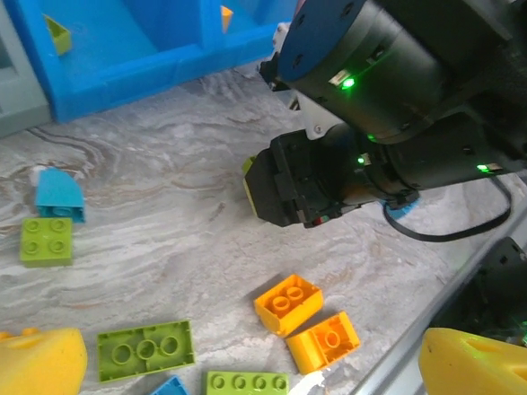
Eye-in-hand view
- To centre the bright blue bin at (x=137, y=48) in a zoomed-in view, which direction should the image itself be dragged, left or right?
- right
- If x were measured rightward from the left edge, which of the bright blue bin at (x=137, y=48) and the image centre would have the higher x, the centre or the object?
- the centre
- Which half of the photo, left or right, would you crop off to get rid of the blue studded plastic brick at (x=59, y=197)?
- left
